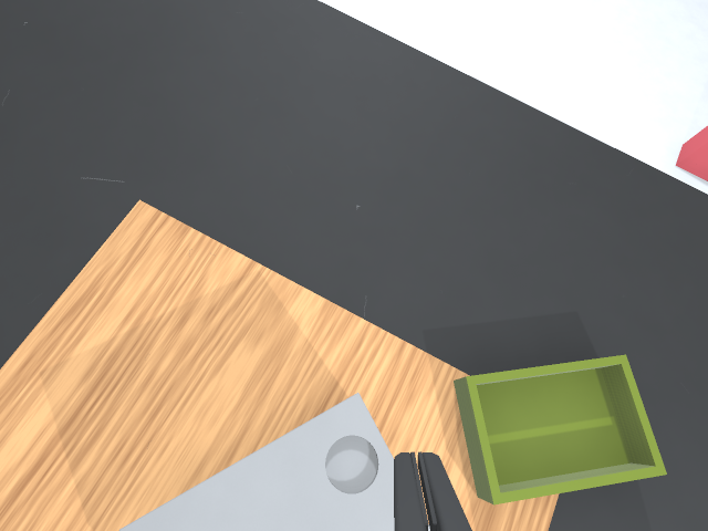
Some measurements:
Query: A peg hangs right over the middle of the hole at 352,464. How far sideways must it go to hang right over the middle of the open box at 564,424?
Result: 16 centimetres
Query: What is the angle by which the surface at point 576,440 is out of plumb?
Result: 90 degrees
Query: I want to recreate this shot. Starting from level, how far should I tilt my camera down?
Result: 69 degrees
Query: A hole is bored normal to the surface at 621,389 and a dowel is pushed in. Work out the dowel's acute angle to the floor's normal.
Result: 90 degrees
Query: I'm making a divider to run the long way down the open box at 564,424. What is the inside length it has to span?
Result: 12 centimetres
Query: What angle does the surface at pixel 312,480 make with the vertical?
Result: 90 degrees
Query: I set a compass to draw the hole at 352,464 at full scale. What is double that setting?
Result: 3 centimetres
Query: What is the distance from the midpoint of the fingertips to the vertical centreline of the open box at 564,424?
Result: 15 centimetres
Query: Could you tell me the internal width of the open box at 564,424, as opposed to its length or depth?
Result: 7 centimetres
